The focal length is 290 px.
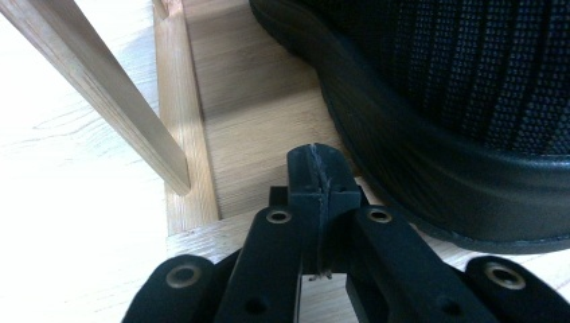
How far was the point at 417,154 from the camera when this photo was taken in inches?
3.16

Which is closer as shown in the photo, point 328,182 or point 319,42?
point 328,182

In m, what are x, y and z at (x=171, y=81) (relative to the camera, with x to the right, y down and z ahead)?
(-0.062, -0.044, 0.158)

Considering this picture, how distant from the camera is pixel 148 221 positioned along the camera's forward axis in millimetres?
123

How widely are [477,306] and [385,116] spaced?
0.056 m

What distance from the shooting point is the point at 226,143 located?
0.135 meters

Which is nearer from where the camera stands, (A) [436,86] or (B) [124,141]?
(A) [436,86]

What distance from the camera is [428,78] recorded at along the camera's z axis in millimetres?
72

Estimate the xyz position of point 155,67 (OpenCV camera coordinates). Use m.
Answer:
(-0.079, -0.057, 0.176)

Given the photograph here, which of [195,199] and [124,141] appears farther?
[124,141]

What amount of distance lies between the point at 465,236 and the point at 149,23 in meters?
0.223

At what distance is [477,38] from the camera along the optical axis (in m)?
0.060

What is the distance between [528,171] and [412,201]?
0.108 ft

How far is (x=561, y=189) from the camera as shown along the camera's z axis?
6.4 centimetres

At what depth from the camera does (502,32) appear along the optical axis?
0.057m

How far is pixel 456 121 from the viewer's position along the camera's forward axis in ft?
0.227

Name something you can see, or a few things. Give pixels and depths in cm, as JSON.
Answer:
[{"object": "slanted rack leg", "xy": [101, 86], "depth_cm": 6.9}]
